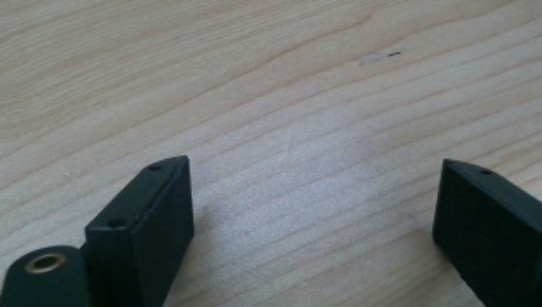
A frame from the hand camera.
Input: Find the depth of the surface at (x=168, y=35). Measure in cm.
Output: 14.5 centimetres.
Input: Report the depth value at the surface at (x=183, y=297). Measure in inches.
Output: 3.8 inches.
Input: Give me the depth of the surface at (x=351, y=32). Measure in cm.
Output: 14.6 centimetres.
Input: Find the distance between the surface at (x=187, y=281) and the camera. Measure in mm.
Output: 100 millimetres.
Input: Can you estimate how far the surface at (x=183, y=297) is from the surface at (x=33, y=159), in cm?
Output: 6.6 centimetres.
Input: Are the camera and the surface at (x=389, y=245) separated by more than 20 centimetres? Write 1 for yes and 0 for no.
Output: 0
